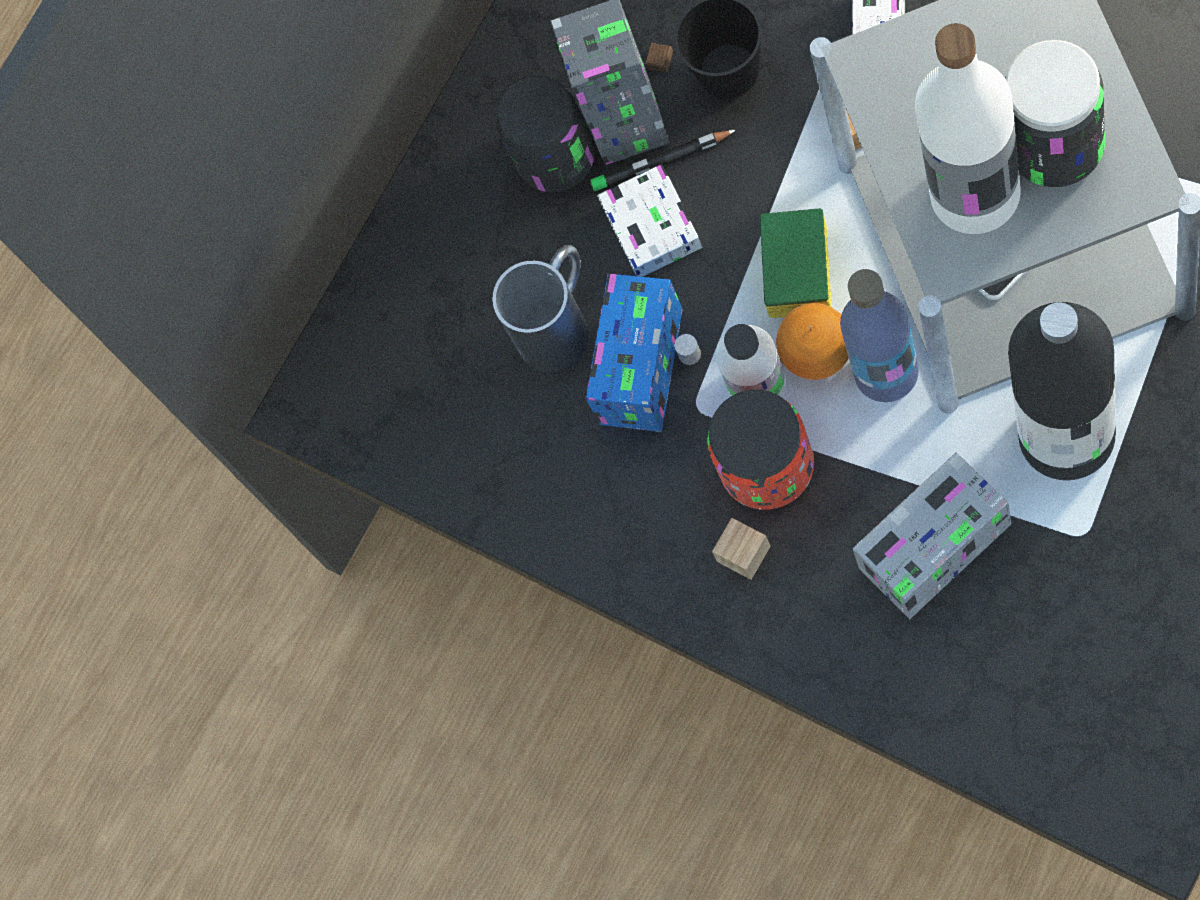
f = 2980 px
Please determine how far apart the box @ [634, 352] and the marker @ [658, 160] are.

0.23 m

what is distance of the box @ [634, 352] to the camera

2.73 m

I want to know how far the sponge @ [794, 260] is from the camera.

2.77 m

